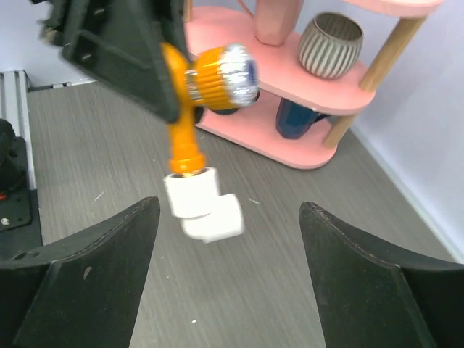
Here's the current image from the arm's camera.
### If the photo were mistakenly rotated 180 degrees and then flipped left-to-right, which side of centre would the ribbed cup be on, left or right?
right

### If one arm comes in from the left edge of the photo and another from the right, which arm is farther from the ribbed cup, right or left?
left

